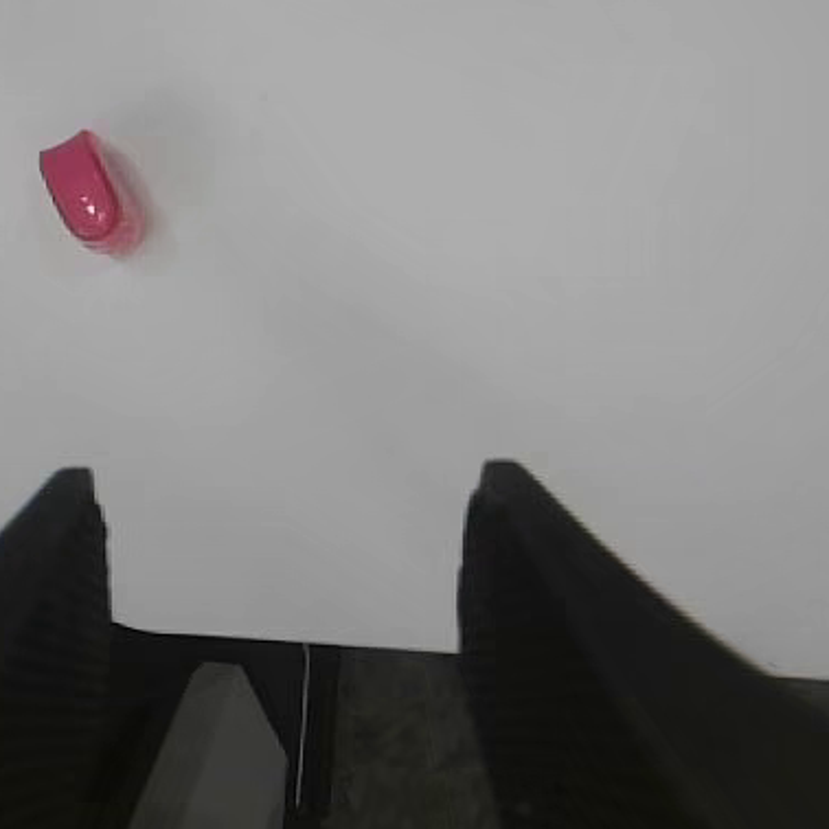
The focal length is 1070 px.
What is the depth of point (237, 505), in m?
0.356
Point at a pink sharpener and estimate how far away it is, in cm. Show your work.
Location: (93, 196)
Opposite edges: (66, 144), (122, 256)
Apparent span = √((122 − 66)² + (256 − 144)²) = 125 px
True span ≈ 4.0 cm
Depth = focal length × true span / apparent span = 1070 × 4.0 / 125 = 34.2 cm
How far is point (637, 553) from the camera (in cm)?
34.8
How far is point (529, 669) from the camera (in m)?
0.095
